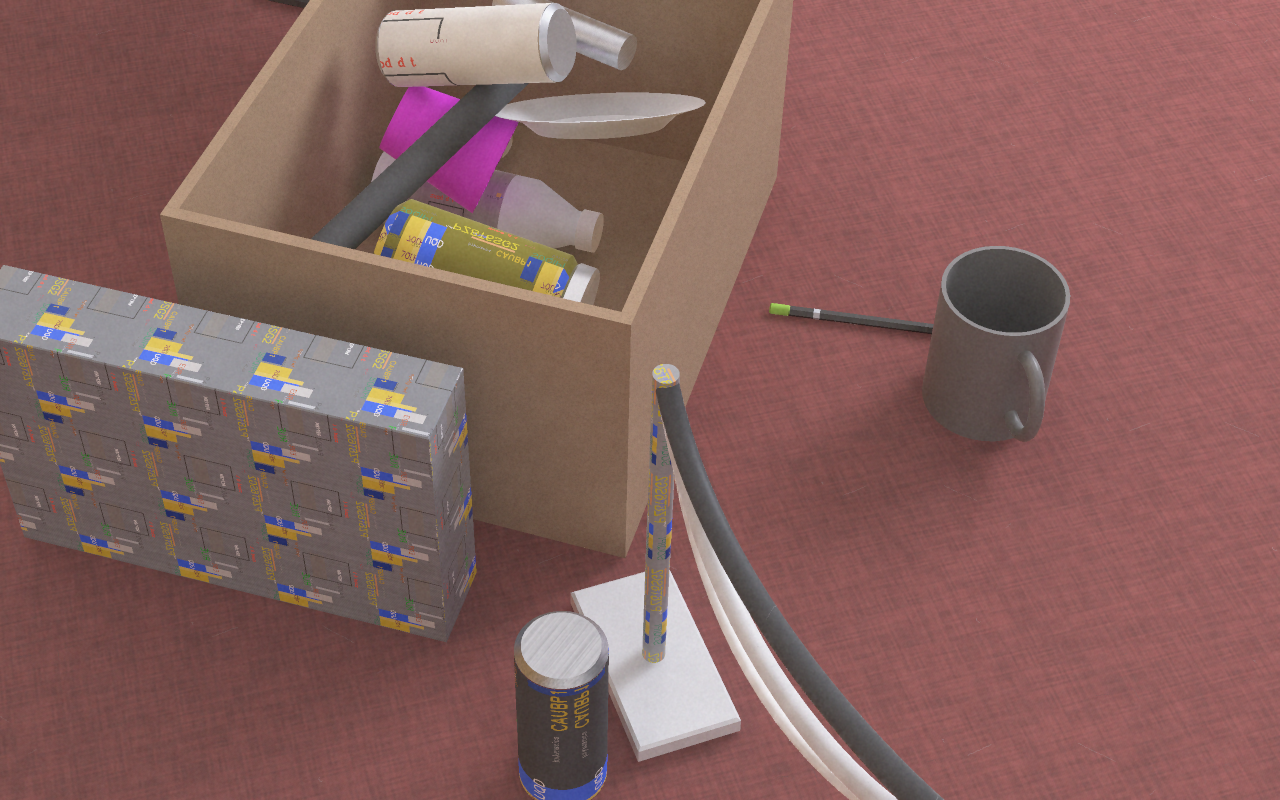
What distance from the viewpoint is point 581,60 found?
154.9cm

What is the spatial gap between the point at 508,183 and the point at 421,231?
0.210m

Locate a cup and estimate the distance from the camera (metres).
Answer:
[467,162], 1.410 metres

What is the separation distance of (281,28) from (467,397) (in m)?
0.579

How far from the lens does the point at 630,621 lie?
1.273 meters

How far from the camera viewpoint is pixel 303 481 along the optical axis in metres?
1.194

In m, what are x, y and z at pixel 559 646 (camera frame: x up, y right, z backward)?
(-0.137, -0.045, -1.114)

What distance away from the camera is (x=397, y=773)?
1212mm

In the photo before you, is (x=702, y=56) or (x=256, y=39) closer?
(x=702, y=56)

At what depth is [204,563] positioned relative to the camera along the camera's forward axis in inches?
50.74

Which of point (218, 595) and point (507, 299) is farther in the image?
point (218, 595)

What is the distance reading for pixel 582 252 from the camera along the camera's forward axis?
4.981 feet

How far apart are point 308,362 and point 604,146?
49.7 cm

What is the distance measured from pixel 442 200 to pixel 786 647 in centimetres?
61.9

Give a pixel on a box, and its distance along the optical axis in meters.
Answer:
(236,452), 1.192 meters

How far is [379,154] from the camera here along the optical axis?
5.076 ft

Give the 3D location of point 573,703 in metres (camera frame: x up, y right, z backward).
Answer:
(-0.168, -0.037, -1.112)

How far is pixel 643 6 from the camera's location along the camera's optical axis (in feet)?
4.900

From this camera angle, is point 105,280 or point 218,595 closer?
point 218,595
